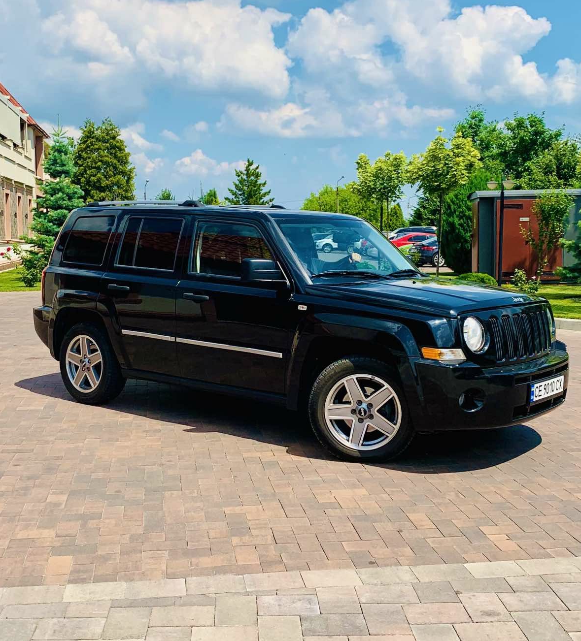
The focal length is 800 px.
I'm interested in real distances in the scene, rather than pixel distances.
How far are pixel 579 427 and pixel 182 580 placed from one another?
4481 mm

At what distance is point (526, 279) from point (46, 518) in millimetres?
20292

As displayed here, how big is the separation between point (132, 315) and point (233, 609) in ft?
13.7

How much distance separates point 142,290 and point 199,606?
4065 mm

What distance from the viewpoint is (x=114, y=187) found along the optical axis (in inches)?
2822

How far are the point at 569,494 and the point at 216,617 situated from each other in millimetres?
2820

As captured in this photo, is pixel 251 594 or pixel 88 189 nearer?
pixel 251 594

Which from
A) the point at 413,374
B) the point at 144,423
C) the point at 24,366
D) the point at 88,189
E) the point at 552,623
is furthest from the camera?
the point at 88,189

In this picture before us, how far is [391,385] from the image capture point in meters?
5.82

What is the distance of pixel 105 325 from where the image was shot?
302 inches

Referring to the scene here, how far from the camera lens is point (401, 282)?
258 inches

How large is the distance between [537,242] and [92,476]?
71.8 feet

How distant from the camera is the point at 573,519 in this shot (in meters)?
4.85

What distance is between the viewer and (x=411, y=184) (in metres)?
33.9

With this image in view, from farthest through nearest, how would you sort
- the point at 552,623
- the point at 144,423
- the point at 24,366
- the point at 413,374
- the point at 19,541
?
the point at 24,366 > the point at 144,423 > the point at 413,374 > the point at 19,541 > the point at 552,623

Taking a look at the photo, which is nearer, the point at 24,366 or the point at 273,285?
the point at 273,285

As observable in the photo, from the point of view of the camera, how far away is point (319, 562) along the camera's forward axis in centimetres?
420

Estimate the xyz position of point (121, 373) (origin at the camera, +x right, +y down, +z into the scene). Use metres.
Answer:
(-1.61, 0.51, 7.70)

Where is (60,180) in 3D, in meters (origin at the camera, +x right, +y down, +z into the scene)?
(-8.94, -5.43, 31.14)

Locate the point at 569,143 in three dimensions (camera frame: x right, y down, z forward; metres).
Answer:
(22.65, -14.43, 63.65)

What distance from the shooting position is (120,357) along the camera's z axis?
760 cm

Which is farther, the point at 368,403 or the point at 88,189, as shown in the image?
the point at 88,189

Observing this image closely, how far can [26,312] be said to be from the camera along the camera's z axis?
56.6ft
